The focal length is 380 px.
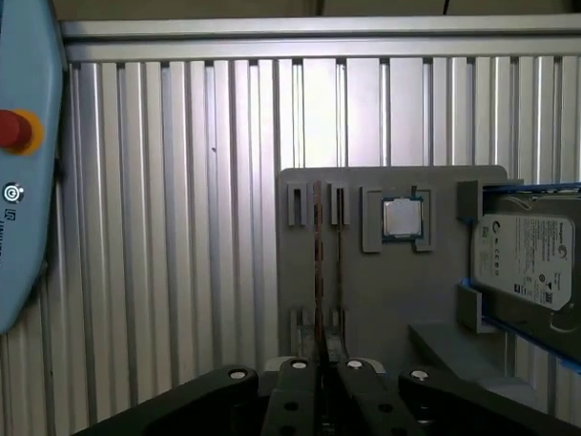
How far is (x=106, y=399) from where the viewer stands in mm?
346

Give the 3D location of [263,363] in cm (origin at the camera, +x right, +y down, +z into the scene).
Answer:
(-2.5, 13.4, 34.6)

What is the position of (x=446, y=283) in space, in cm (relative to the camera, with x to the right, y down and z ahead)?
(14.1, 5.9, 33.8)

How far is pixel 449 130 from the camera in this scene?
339 mm

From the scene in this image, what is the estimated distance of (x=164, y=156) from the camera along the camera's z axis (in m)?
0.340

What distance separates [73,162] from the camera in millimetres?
339

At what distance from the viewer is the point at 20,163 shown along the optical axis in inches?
11.86

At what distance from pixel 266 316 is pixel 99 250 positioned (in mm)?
164

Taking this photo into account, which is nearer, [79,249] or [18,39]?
[18,39]

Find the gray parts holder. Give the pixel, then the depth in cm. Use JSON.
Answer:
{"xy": [390, 293], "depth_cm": 33.9}

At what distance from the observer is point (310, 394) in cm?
9.6

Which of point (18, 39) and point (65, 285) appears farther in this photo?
point (65, 285)

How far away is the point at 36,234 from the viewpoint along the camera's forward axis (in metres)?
0.306

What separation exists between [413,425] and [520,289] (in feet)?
0.752

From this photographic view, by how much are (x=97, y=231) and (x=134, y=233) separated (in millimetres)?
34

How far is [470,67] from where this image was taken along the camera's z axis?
1.124 ft

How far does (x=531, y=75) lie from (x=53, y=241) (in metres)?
0.460
